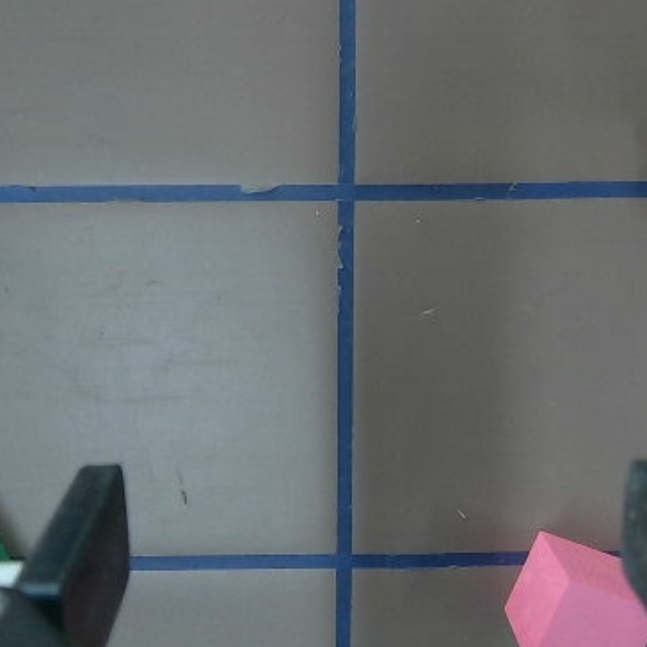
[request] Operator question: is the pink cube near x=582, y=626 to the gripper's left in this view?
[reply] No.
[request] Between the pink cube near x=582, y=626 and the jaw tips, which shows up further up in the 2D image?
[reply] The jaw tips.
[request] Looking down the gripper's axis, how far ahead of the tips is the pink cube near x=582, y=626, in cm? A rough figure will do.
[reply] Approx. 28 centimeters.
